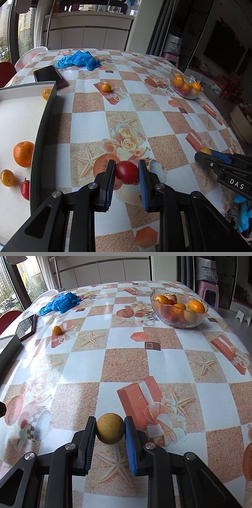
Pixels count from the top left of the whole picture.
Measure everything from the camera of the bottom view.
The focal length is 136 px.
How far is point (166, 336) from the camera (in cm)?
21.5
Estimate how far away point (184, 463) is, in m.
0.061
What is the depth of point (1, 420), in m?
0.166
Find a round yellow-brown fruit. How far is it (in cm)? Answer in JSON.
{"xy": [109, 428], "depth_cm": 10.5}
